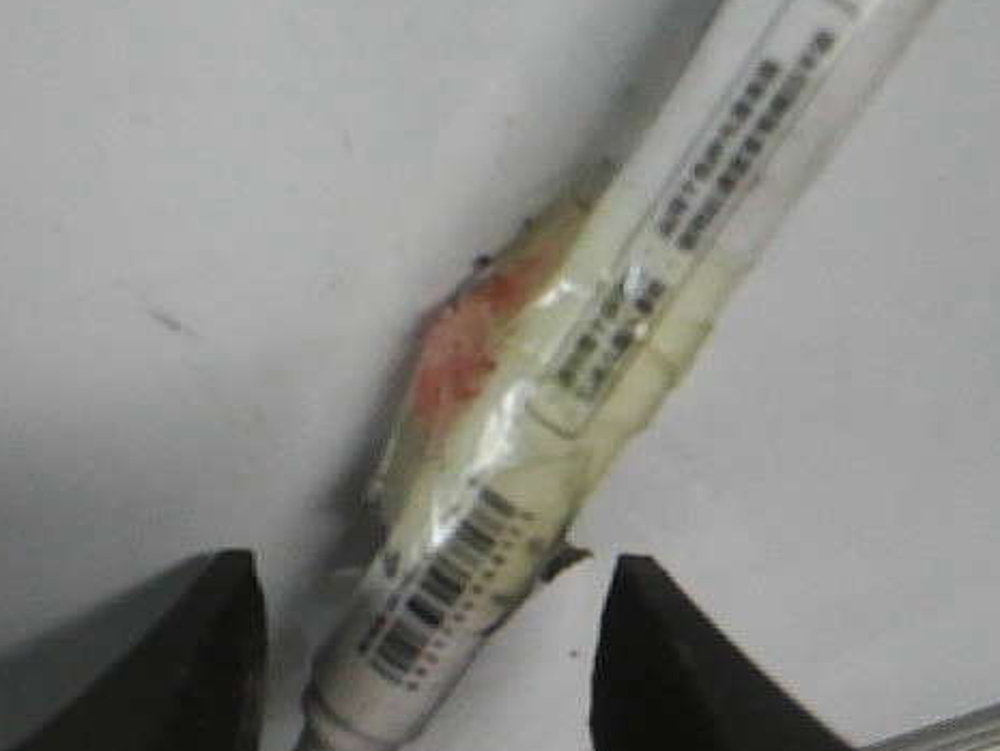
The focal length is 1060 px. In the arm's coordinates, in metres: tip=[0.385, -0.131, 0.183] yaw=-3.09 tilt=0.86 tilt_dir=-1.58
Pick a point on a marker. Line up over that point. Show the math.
Marker: at (555, 353)
Spot straight below the gripper: (436, 628)
Offset right in the picture ≈ 0.008 m
Offset up in the picture ≈ 0.020 m
Picture right, in the arm's axes = (cos(yaw), sin(yaw)) = (cos(-3.09), sin(-3.09)) = (-0.999, -0.052)
Picture up, in the arm's axes = (-sin(yaw), cos(yaw)) = (0.052, -0.999)
Move = offset right × picture right + offset up × picture up = 0.008 × (-0.999, -0.052) + 0.020 × (0.052, -0.999) = (-0.007, -0.020) m
Goal = tip + move = (0.385, -0.131) + (-0.007, -0.020) = (0.378, -0.151) m
Length of the move = √((-0.007)² + (-0.020)²) = 0.021 m
Already lined up (within 0.02 m)? 0.021 ≥ 0.02, so no
